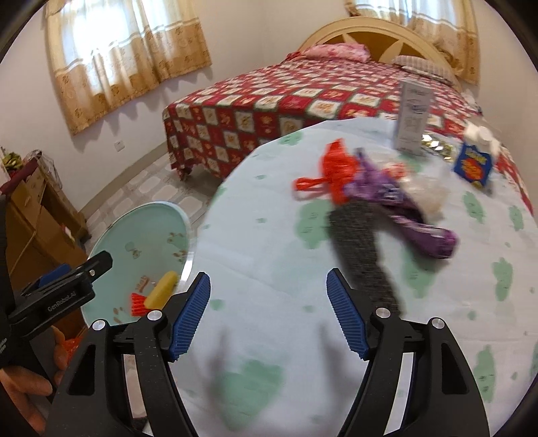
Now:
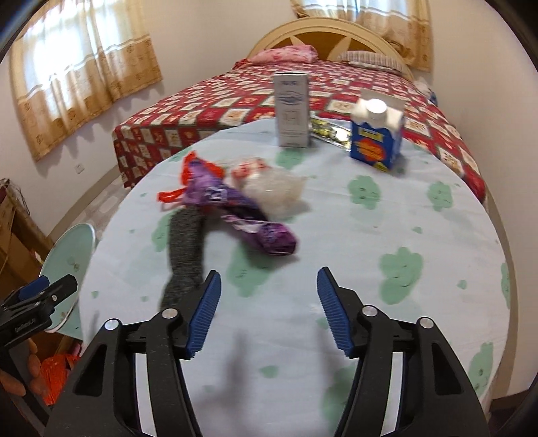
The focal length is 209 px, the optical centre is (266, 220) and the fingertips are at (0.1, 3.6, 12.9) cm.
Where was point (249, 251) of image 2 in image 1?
[415, 254]
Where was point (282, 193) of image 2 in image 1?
[437, 200]
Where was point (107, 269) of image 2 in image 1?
[234, 268]
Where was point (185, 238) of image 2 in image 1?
[365, 236]
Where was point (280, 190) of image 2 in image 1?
[435, 197]
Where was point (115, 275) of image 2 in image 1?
[250, 278]
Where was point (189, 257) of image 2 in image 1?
[373, 258]
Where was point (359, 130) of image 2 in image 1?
[467, 150]
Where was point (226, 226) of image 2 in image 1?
[390, 226]
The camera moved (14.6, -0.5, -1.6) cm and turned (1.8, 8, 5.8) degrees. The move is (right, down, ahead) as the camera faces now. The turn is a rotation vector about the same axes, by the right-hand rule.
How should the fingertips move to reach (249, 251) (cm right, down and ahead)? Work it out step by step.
Match in image 1: (415, 254)
Lens distortion: too large to triangulate
Depth ≈ 20.8 cm
Right of the camera = (x - centre x) · depth / focal length = (249 - 266) · 20.8 / 209 = -1.7 cm
Down from the camera = (y - centre y) · depth / focal length = (251 - 220) · 20.8 / 209 = 3.1 cm
From the fingertips = (right, down, depth) - fingertips = (-1.7, 3.1, 20.8) - (0.1, 3.6, 12.9) = (-1.8, -0.5, 7.9) cm
If I closed now, would that point be between the fingertips? no
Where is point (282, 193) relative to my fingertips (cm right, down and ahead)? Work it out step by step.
Match in image 1: (437, 200)
Lens distortion: too large to triangulate
Depth ≈ 21.8 cm
Right of the camera = (x - centre x) · depth / focal length = (282 - 266) · 21.8 / 209 = 1.7 cm
Down from the camera = (y - centre y) · depth / focal length = (193 - 220) · 21.8 / 209 = -2.8 cm
From the fingertips = (right, down, depth) - fingertips = (1.7, -2.8, 21.8) - (0.1, 3.6, 12.9) = (1.6, -6.4, 8.9) cm
If I closed now, would that point be between the fingertips? no
